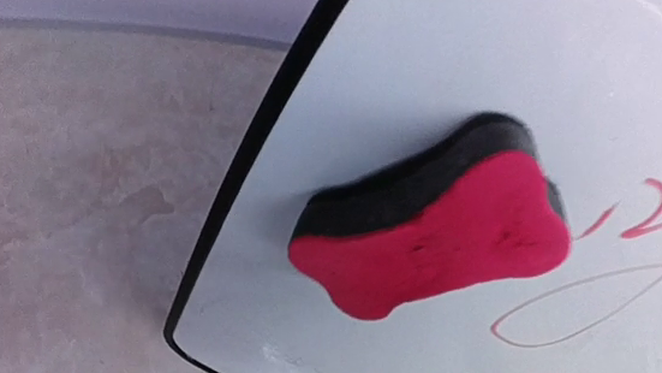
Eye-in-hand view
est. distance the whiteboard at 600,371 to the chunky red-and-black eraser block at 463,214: 12.4 centimeters
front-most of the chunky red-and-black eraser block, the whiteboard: the chunky red-and-black eraser block
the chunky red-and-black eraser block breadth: 3.6 centimeters
